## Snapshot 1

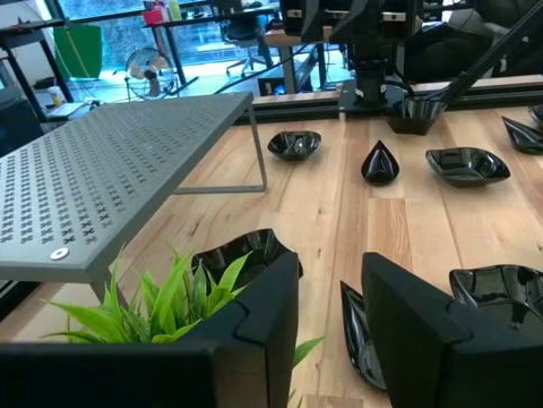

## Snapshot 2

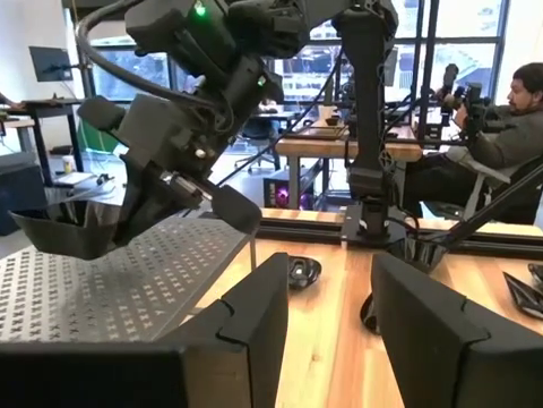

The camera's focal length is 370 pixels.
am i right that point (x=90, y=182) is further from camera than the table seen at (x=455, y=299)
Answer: yes
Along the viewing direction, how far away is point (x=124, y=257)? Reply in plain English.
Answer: About 0.376 m.
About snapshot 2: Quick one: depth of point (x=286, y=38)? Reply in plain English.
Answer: Point (x=286, y=38) sits about 0.349 m away.
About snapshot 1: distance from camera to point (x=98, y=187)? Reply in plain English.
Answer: Looks like 0.289 m.
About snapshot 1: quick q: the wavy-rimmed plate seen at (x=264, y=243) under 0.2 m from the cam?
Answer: no
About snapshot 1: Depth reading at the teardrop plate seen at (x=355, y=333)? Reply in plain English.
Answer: Estimated at 0.276 m.
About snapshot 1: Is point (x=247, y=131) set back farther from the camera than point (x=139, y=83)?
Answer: no
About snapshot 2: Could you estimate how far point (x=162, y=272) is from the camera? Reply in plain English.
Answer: Estimated at 0.343 m.
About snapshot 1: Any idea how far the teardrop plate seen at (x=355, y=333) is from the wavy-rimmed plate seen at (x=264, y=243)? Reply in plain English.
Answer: It's about 0.120 m.
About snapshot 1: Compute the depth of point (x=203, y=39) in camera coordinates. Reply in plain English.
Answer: That's 4.108 m.
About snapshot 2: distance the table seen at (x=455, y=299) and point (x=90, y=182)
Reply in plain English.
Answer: That's roughly 4.507 m.
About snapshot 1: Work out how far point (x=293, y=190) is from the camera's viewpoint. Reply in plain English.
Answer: Somewhere near 0.507 m.
